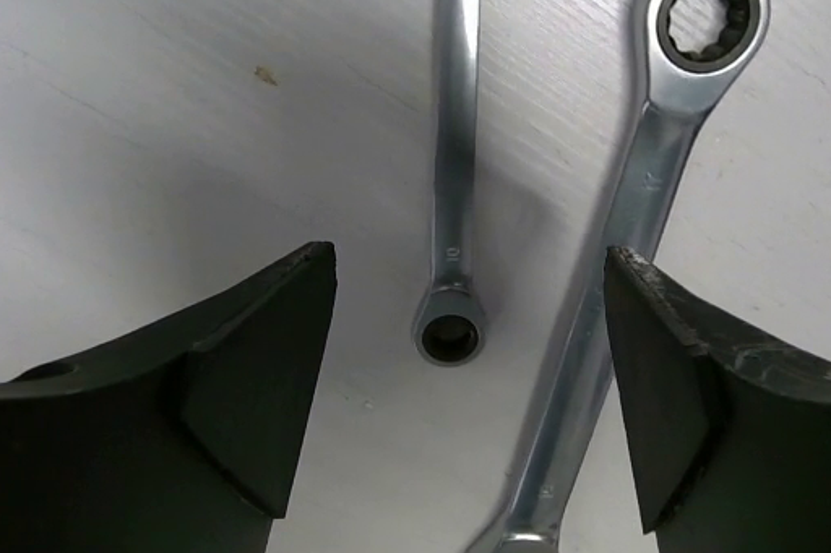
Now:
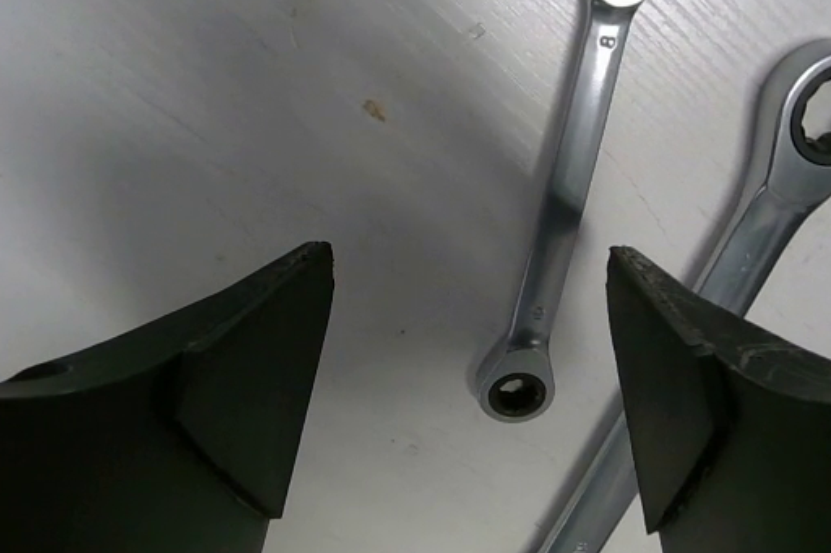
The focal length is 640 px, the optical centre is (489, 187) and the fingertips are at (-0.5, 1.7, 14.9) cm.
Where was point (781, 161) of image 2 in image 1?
[658, 75]
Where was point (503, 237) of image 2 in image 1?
[408, 182]
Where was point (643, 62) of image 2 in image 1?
out of view
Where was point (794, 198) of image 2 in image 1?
[685, 111]
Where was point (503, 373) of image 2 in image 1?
[432, 317]
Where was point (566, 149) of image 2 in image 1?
[448, 89]
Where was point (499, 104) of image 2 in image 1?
[378, 55]
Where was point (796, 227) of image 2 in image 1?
[693, 140]
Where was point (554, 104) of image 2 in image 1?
[428, 47]
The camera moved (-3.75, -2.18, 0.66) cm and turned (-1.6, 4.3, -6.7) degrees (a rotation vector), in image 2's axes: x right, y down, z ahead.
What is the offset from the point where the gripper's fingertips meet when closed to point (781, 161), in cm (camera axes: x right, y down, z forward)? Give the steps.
Same point in image 1: (658, 75)
Lens distortion: small
Without the rotation = (658, 75) rotated by (1.6, -4.3, 6.7) degrees = (621, 76)
Shift in x = 621 − 781 = -160 px
Pixels from centre = 621 − 489 = 132 px
Depth = (focal length × move right − pixels from centre × move ahead) ÷ shift = (640 × (-3.75) − 132 × 0.66) ÷ (-160) = (-2400 − 87.12) ÷ (-160) = -2487.12 ÷ (-160) = 15.5 cm
Right of the camera = (x − centre x) × depth ÷ focal length = (781 − 489) × 15.5 ÷ 640 = 7.1 cm
Down from the camera = (y − centre y) × depth ÷ focal length = (161 − 187) × 15.5 ÷ 640 = -0.6 cm
From the fingertips = (right, down, depth) − fingertips = (7.1, -0.6, 15.5) − (-0.5, 1.7, 14.9) = (7.6, -2.3, 0.6) cm
Between the fingers? no
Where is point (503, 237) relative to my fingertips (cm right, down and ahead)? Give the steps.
Same point in image 1: (408, 182)
Lens distortion: small
Without the rotation = (408, 182) rotated by (1.6, -4.3, 6.7) degrees = (361, 152)
Shift in x = 361 − 503 = -142 px
Pixels from centre = 361 − 489 = -128 px
Depth = (focal length × move right − pixels from centre × move ahead) ÷ shift = (640 × (-3.75) − (-128) × 0.66) ÷ (-142) = (-2400 − (-84.48)) ÷ (-142) = -2315.52 ÷ (-142) = 16.3 cm
Right of the camera = (x − centre x) × depth ÷ focal length = (503 − 489) × 16.3 ÷ 640 = 0.4 cm
Down from the camera = (y − centre y) × depth ÷ focal length = (237 − 187) × 16.3 ÷ 640 = 1.3 cm
From the fingertips = (right, down, depth) − fingertips = (0.4, 1.3, 16.3) − (-0.5, 1.7, 14.9) = (0.9, -0.4, 1.4) cm
Between the fingers? maybe
